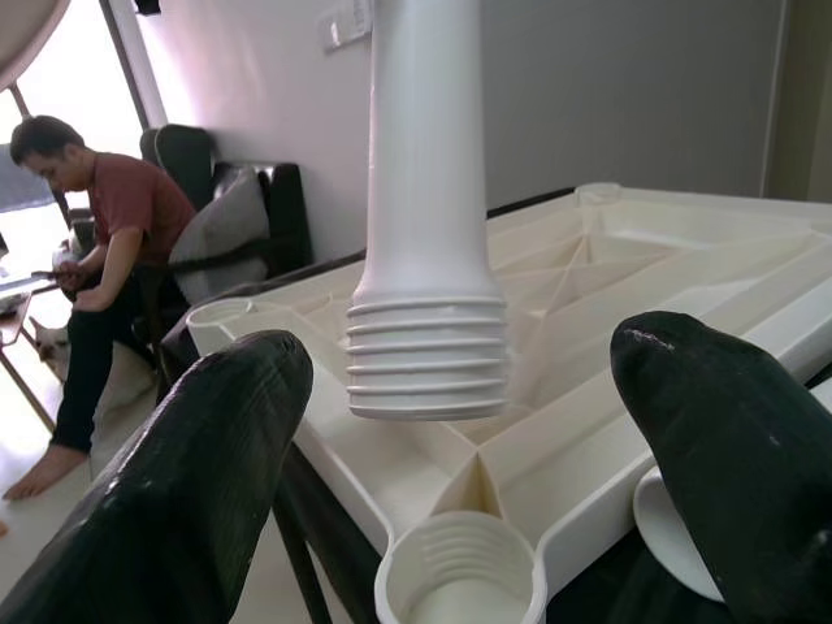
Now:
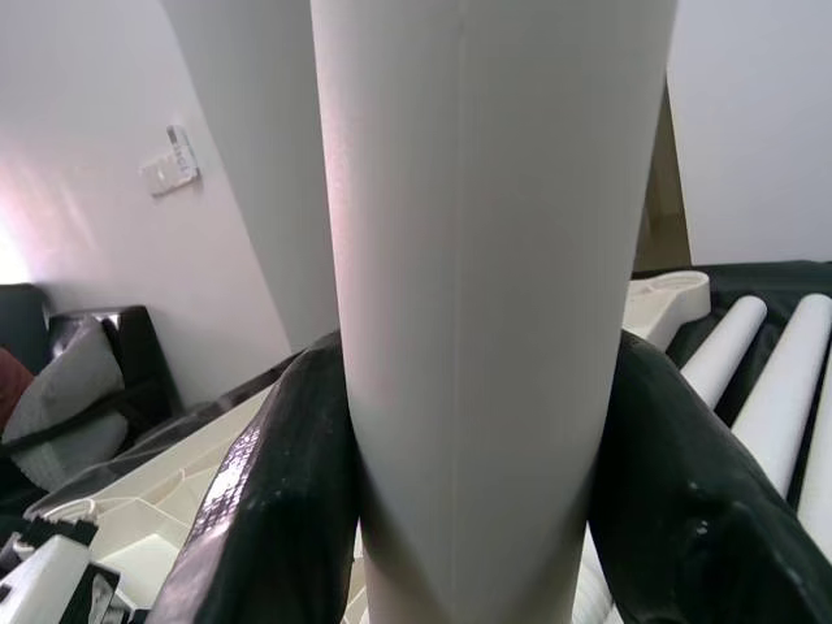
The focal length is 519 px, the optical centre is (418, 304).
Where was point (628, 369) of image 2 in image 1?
on the gripper
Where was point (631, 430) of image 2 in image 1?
on the gripper
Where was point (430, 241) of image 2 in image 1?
out of view
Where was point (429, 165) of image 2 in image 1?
out of view
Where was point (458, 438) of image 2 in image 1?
out of view
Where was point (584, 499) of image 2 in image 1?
on the gripper
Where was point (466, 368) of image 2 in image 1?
out of view
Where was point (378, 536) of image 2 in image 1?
on the gripper
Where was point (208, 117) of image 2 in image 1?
out of view
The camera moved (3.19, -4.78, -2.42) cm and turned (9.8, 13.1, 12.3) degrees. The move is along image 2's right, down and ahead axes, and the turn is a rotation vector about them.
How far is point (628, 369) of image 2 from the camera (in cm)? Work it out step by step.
Same point in image 1: it moves with the camera, so can't triangulate
Depth by eye ≈ 6.8 cm
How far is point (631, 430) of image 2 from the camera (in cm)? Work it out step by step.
Same point in image 1: it moves with the camera, so can't triangulate
Depth by eye ≈ 6.2 cm
